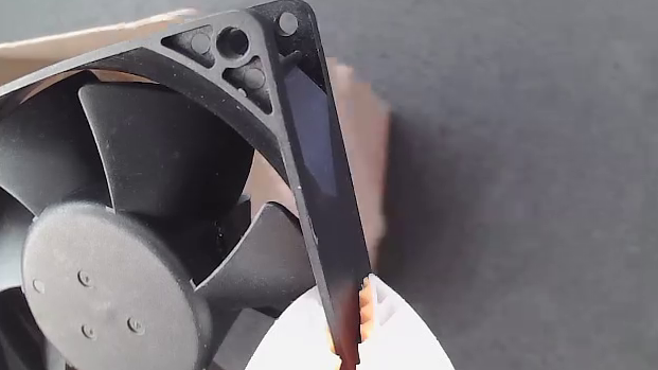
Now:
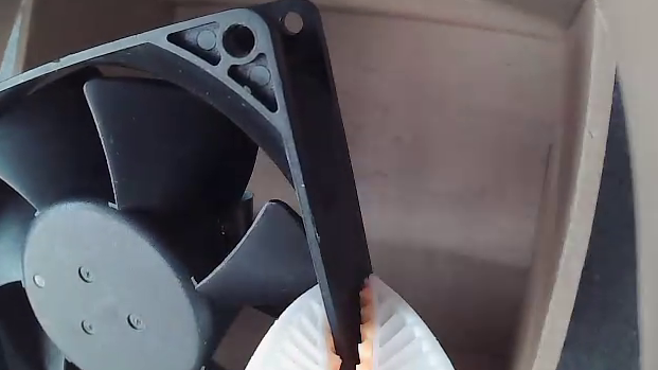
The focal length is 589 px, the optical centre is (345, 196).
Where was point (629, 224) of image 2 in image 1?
[437, 219]
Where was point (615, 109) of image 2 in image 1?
[425, 151]
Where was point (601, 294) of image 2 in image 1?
[421, 264]
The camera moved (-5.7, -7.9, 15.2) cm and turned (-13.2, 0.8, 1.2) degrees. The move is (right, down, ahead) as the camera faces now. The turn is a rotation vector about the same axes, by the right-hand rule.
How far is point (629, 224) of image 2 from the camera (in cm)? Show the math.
Same point in image 1: (437, 219)
Lens distortion: too large to triangulate
Depth by eye ≈ 19.7 cm
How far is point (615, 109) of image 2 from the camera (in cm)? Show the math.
Same point in image 1: (425, 151)
Lens distortion: too large to triangulate
Depth by eye ≈ 19.5 cm
